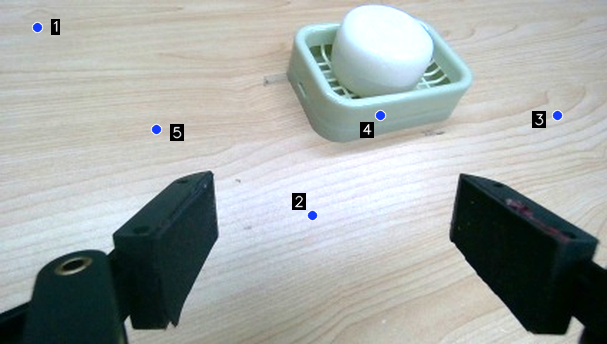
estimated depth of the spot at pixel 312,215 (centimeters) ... 18.2
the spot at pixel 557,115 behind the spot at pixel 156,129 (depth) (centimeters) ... 7.5
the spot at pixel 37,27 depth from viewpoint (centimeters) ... 22.3
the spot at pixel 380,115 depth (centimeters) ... 20.4
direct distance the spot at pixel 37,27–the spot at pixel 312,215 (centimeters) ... 24.0
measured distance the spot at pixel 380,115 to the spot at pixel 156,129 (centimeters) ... 14.4
